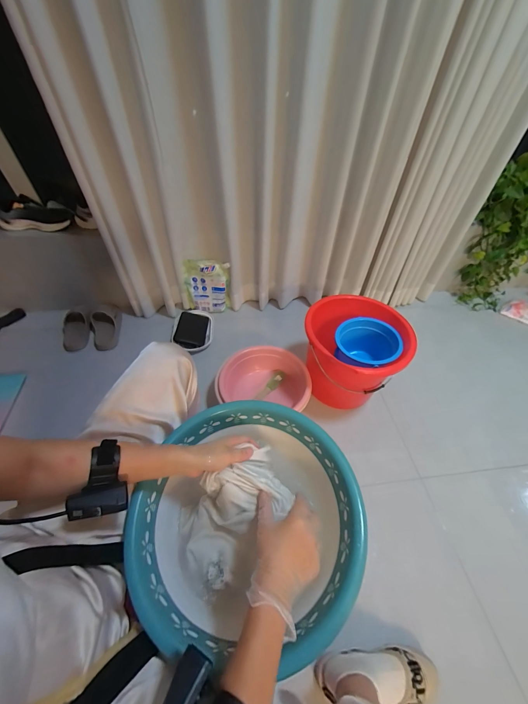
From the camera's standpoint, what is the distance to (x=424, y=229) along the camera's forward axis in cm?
113.6

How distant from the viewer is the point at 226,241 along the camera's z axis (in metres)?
1.305

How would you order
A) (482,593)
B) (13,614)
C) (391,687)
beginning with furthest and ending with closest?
1. (482,593)
2. (391,687)
3. (13,614)

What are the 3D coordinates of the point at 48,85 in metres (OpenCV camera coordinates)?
(-0.550, -0.681, 0.683)

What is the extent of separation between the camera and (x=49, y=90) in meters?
0.699

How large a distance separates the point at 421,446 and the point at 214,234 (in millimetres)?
1230

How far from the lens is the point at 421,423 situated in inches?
38.84

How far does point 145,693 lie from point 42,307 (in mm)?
1457

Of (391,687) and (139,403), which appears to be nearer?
(139,403)

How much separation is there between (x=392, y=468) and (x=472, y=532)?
244 millimetres

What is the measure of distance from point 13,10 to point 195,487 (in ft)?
3.487

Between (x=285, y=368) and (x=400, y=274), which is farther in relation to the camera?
(x=400, y=274)

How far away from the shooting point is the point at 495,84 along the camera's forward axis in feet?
2.683

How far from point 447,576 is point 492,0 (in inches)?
59.44

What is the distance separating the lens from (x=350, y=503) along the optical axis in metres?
0.447

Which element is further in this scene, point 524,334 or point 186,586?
point 524,334

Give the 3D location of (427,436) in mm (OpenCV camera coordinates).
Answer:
(583, 300, 953)

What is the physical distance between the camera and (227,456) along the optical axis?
0.445 m

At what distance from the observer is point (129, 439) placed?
0.452 m

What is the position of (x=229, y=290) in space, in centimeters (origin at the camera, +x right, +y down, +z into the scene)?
(-15.8, -28.2, 121.9)

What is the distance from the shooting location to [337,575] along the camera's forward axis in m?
0.396

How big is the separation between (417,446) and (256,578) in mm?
793

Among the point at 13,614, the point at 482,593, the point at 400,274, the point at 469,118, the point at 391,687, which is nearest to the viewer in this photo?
the point at 13,614
